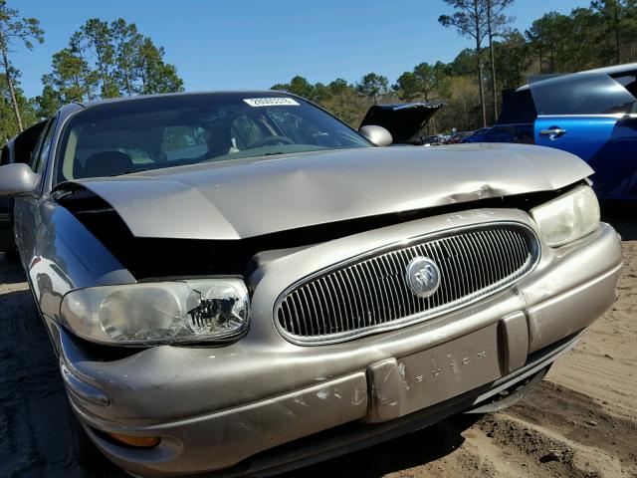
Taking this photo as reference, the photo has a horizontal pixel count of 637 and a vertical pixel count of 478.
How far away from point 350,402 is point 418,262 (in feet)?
1.43

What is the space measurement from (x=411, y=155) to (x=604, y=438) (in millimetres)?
1271

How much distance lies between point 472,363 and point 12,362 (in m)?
3.02

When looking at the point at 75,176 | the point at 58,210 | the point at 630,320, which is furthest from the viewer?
the point at 630,320

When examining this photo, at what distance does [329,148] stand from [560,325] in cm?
140

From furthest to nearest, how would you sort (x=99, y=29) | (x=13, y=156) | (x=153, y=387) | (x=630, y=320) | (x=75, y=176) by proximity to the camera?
(x=99, y=29) → (x=13, y=156) → (x=630, y=320) → (x=75, y=176) → (x=153, y=387)

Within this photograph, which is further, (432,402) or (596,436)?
(596,436)

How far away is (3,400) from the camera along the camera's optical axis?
113 inches

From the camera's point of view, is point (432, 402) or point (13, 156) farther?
point (13, 156)

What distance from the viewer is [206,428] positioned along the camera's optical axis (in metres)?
1.34

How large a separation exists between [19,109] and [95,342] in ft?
109

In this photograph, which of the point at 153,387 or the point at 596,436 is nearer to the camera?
the point at 153,387

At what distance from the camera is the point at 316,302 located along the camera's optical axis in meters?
1.49

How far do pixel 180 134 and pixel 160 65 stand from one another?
145ft

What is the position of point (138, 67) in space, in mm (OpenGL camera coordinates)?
(-14015, 13394, -43281)

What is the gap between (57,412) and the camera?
270cm

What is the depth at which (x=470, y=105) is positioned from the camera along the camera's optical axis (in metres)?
65.2

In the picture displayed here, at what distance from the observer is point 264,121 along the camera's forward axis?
10.3 ft

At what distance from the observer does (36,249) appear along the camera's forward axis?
7.36 ft

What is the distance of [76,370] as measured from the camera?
1.42 metres

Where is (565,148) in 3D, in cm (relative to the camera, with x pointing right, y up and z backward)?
(230, 84, -516)

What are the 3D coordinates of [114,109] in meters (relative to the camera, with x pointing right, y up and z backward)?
(-1.09, 0.70, -2.98)

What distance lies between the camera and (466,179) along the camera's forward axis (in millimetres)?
1726
